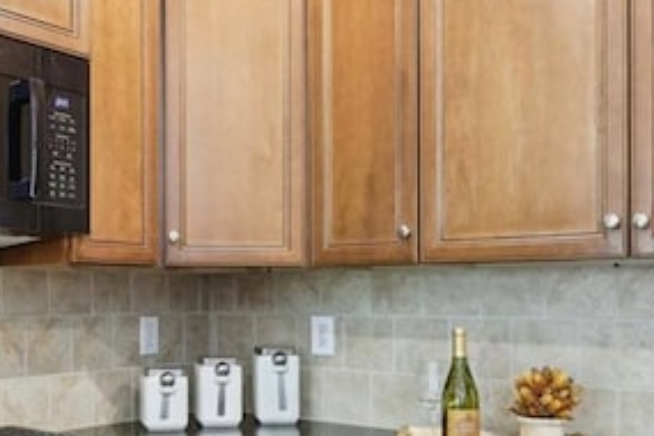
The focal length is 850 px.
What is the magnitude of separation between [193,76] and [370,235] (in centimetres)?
63

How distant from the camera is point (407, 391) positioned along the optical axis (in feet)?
8.26

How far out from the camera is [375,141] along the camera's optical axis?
2.26 m

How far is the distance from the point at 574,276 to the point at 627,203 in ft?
1.47

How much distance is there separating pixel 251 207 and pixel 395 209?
1.27 ft

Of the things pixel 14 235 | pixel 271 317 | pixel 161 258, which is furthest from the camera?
pixel 271 317

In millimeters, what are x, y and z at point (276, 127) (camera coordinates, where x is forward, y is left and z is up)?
(2352, 143, 243)

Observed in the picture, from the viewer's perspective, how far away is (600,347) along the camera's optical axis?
2.29 metres

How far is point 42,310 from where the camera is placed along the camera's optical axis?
2.29 metres

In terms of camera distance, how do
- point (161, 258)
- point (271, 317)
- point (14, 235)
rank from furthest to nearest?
1. point (271, 317)
2. point (161, 258)
3. point (14, 235)

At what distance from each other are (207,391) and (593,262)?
1.09m

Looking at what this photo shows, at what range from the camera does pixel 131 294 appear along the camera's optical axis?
2575 mm

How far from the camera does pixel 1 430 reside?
2.08m

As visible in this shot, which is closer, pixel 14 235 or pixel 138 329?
pixel 14 235

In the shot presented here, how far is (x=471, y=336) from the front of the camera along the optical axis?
245 cm

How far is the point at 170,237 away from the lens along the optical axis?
2234mm

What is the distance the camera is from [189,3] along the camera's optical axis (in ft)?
7.56

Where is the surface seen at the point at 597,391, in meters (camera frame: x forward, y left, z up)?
(2.28, -0.67, -0.44)

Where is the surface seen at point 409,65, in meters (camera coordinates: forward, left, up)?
(2.21, -0.19, 0.37)

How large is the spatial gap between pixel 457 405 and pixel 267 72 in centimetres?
100

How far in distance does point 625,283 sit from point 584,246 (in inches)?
14.6

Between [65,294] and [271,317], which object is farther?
[271,317]

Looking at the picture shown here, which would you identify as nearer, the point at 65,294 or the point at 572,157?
the point at 572,157
